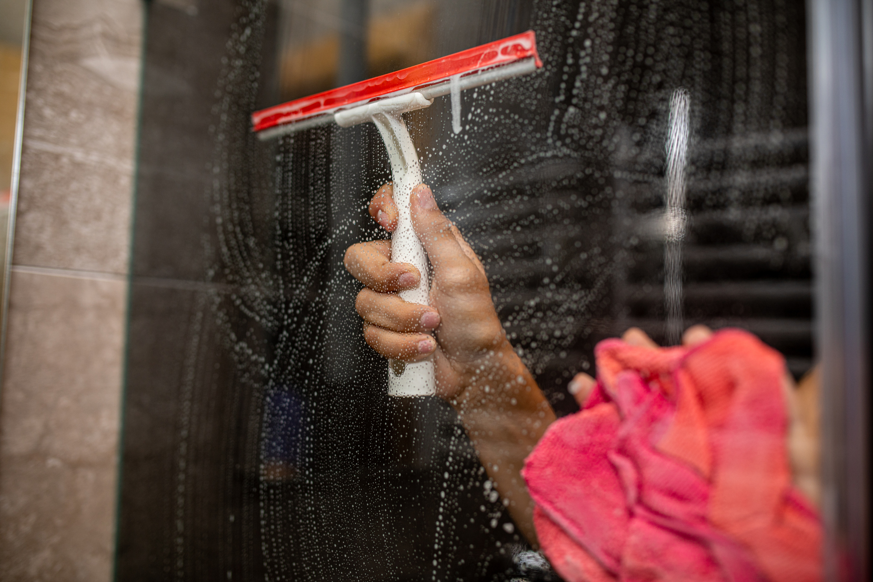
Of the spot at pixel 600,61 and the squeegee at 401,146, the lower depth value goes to the spot at pixel 600,61.
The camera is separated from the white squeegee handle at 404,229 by 18.0 inches.
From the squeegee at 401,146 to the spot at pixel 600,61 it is 6.2 inches.
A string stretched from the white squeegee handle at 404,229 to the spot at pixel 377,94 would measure 4.6 inches.
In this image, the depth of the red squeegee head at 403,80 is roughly 18.5 inches.
